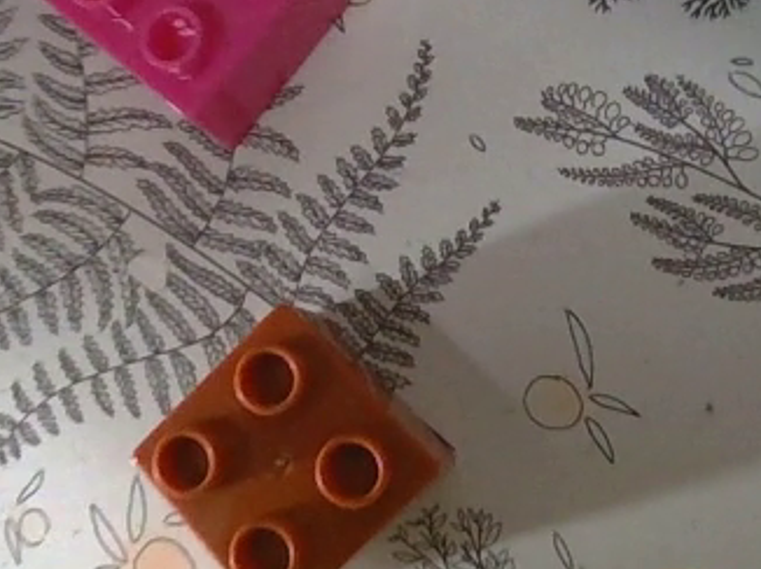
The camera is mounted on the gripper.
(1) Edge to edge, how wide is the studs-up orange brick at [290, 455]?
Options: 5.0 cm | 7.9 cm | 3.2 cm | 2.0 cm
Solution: 3.2 cm
